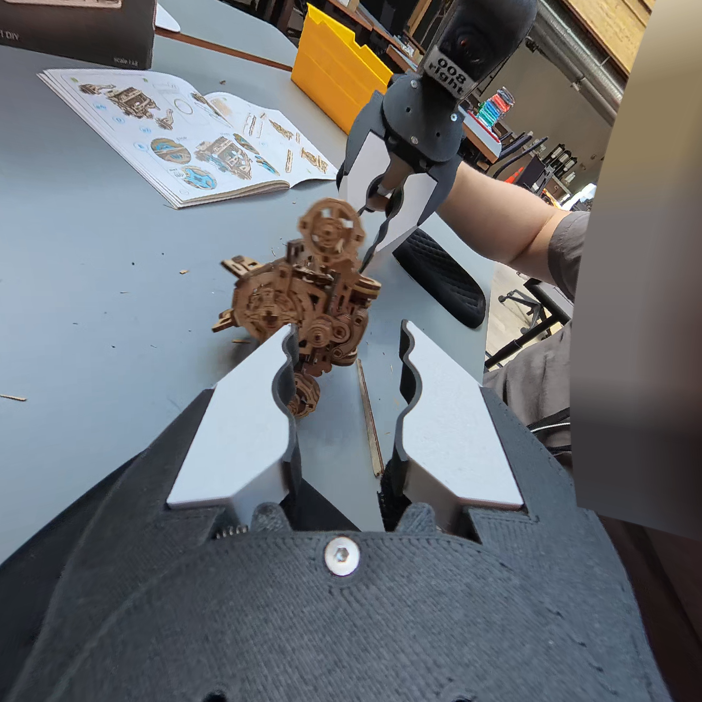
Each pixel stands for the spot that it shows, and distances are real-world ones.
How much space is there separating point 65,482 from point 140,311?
0.311ft

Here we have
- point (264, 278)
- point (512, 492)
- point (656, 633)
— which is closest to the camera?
point (512, 492)

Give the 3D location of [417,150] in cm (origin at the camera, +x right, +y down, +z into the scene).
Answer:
(5.4, -16.2, 23.8)

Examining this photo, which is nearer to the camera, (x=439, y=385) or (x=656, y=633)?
(x=439, y=385)

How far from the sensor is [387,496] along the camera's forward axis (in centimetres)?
20.1

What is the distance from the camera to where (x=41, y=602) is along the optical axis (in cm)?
9.2

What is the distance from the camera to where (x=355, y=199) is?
228mm

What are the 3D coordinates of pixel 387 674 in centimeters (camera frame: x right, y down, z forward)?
(0.5, 4.2, 3.9)

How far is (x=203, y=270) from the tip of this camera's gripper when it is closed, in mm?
134

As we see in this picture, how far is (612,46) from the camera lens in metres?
4.56

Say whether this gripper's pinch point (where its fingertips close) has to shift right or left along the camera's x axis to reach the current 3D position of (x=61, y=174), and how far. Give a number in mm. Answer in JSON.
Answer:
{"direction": "left", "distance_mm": 189}

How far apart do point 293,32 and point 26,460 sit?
5429 millimetres

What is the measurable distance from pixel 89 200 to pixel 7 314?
3.94 inches

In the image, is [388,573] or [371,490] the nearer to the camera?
[388,573]

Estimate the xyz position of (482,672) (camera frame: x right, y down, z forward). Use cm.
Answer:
(1.7, 4.2, 3.9)

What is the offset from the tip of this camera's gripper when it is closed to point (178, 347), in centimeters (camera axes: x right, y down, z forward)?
(-10.3, 1.2, 2.5)

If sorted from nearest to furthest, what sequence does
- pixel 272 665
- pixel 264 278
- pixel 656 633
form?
pixel 272 665, pixel 264 278, pixel 656 633

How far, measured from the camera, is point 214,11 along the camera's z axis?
519mm

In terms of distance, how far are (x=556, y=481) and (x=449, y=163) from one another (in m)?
0.27

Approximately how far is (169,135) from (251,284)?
8.57 inches

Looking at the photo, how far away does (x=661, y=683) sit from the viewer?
41 millimetres

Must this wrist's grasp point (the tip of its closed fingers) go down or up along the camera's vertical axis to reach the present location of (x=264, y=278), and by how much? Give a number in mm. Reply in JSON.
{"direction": "up", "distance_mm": 25}

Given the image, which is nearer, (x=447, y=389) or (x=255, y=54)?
(x=447, y=389)

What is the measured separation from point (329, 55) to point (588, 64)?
7.21m

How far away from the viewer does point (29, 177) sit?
0.590ft

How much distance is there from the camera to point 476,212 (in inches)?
15.13

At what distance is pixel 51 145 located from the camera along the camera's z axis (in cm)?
20.0
